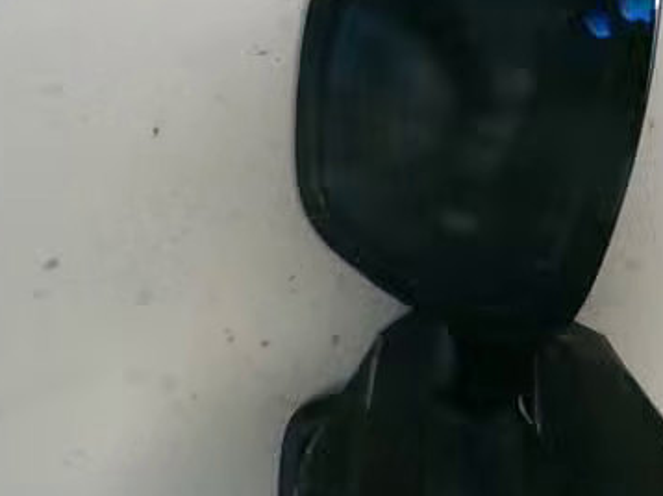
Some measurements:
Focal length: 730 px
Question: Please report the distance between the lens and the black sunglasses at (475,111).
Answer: Close to 10.1 cm.

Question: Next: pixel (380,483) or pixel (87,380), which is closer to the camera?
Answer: Pixel (380,483).

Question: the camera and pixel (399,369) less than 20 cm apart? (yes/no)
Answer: Yes

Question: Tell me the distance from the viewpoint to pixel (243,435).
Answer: Roughly 13.1 cm.

